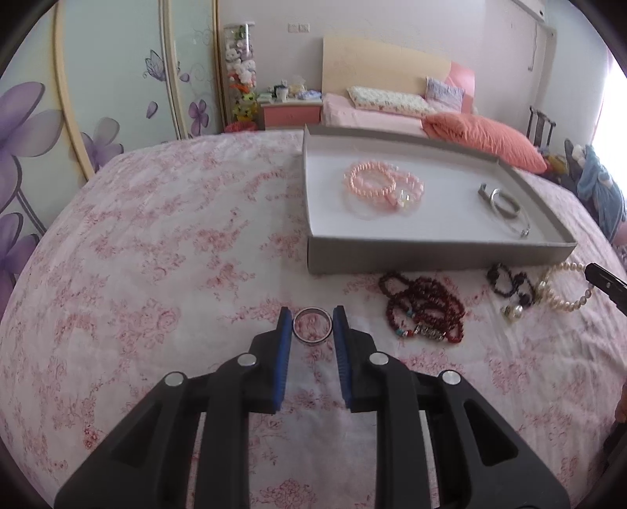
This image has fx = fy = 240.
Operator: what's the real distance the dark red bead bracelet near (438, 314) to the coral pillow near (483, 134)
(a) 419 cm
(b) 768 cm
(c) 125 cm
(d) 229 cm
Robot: (c) 125 cm
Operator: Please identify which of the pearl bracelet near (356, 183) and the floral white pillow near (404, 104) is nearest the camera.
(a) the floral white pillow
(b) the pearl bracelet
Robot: (b) the pearl bracelet
